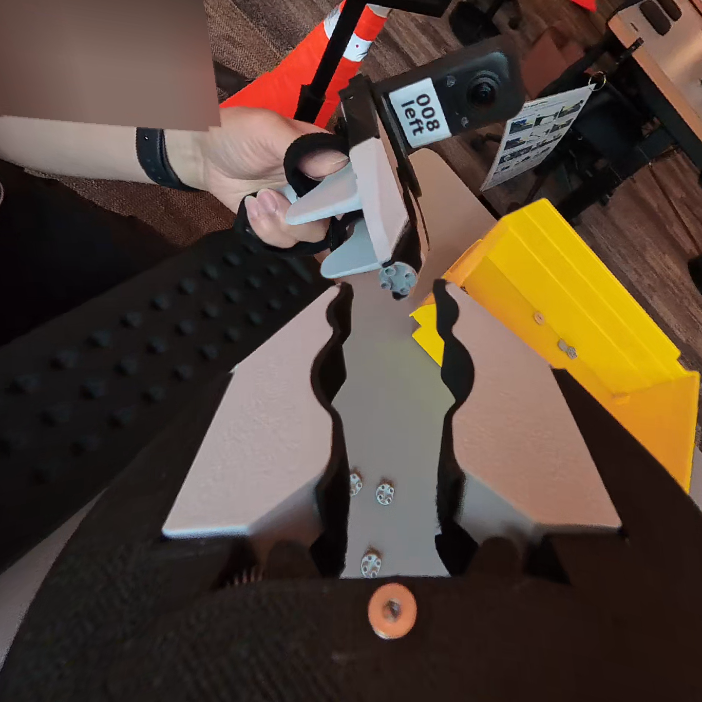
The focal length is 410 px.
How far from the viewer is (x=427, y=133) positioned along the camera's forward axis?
26.2 centimetres

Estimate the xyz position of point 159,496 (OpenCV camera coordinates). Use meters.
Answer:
(-0.030, 0.023, 0.074)

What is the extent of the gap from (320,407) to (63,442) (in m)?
0.232

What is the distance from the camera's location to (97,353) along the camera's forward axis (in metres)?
0.279

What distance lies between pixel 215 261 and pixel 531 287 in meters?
0.375

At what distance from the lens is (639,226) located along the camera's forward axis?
241.5 cm

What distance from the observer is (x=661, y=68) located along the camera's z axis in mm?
1027

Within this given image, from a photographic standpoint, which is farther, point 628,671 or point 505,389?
point 505,389

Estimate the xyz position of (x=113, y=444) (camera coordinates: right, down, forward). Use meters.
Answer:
(-0.137, 0.053, 0.269)

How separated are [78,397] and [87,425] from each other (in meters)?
0.017

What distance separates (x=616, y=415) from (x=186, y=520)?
0.557 m

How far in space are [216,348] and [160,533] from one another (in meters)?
0.253

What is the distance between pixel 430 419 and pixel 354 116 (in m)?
0.277

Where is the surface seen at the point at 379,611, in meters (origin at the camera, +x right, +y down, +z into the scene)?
(0.004, 0.032, 0.054)

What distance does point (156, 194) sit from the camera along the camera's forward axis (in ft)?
3.672

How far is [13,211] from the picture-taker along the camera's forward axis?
16.00 inches

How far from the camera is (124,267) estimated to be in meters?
0.446

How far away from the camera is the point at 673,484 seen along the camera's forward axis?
2.55 inches

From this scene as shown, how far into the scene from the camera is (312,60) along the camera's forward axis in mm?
1042
